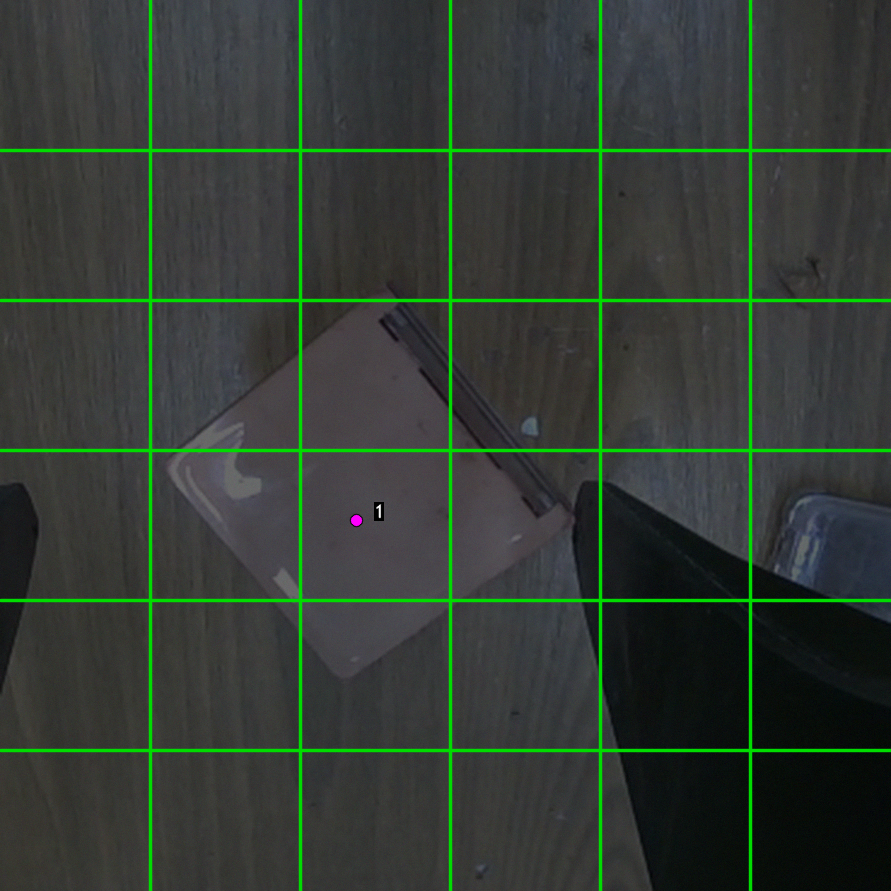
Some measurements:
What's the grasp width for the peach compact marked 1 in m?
approximately 0.066 m
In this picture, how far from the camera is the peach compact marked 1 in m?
approximately 0.213 m
